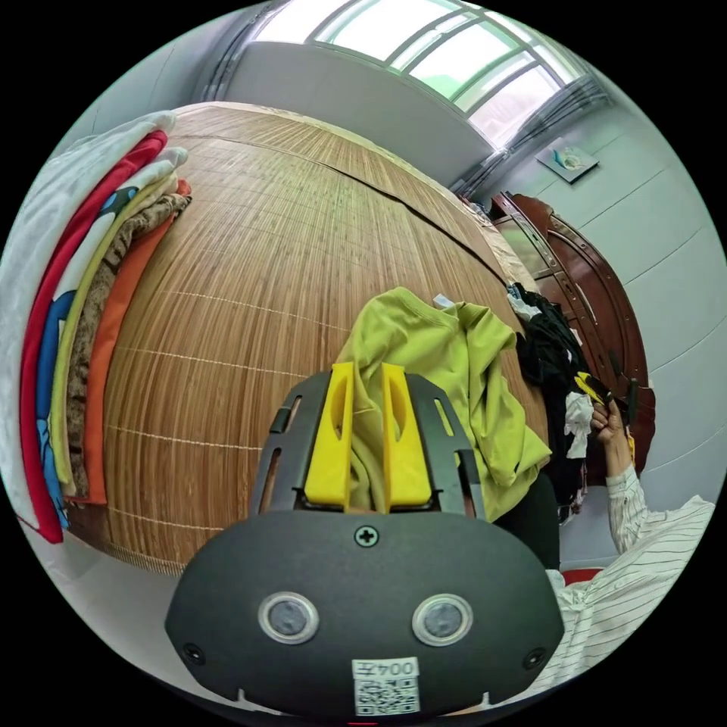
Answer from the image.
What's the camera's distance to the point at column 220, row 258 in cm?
20.4 centimetres.

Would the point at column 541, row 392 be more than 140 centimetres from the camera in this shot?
Nope.

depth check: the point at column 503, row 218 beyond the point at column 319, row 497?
Yep.

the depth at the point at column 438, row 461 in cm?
7.1 centimetres.

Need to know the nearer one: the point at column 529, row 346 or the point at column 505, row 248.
The point at column 529, row 346.

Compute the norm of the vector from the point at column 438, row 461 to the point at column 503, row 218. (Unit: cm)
212.4 centimetres.

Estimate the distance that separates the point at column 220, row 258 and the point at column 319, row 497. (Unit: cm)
28.0 centimetres.

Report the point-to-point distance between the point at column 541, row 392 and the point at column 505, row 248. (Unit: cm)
112.6 centimetres.

